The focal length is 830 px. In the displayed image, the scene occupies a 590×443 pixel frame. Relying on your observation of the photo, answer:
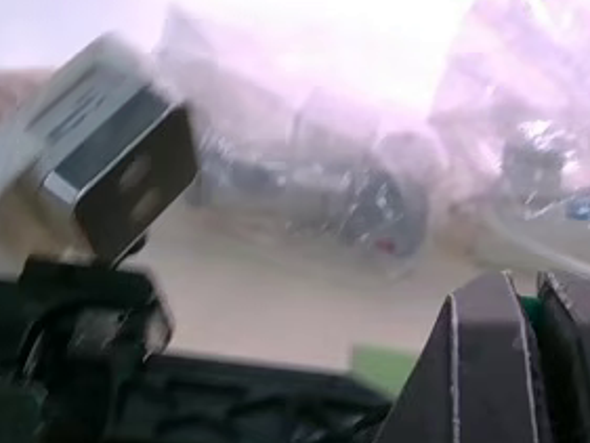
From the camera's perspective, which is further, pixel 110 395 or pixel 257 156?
pixel 257 156

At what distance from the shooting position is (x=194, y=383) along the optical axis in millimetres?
179

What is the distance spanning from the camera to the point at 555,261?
47.8 cm

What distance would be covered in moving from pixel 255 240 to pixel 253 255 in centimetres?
1.5

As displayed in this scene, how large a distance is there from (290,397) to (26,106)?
8.9cm

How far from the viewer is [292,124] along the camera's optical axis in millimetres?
577

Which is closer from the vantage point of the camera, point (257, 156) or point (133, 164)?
point (133, 164)

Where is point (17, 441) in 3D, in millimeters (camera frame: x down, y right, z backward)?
(41, -50, -158)

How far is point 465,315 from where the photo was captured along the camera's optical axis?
0.077 metres

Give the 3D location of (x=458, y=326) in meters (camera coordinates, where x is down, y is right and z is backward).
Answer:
(0.010, 0.015, -0.076)

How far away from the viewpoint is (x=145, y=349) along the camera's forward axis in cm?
18.5

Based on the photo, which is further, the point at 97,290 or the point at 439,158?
the point at 439,158

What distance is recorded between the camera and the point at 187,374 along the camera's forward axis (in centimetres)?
18.0

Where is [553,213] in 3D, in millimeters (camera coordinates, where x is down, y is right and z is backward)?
(-5, 155, -483)

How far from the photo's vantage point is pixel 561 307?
7.8 centimetres

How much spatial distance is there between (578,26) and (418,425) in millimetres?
463

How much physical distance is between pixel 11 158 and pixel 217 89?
1.373 ft

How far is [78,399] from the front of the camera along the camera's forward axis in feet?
0.566

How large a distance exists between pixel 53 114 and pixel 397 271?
1.114ft

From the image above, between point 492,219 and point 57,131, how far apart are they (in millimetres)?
349

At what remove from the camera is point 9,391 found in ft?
0.538
